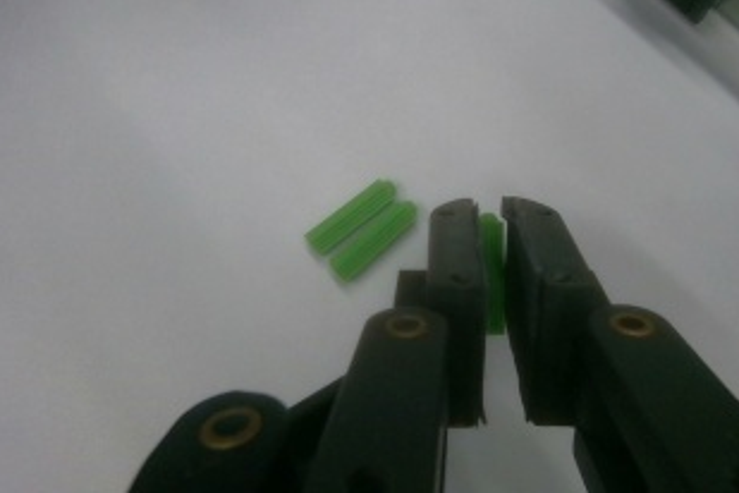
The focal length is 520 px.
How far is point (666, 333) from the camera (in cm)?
6.6
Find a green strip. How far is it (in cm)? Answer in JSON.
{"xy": [369, 202], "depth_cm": 13.2}
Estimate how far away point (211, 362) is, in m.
0.126
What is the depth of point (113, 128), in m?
0.146
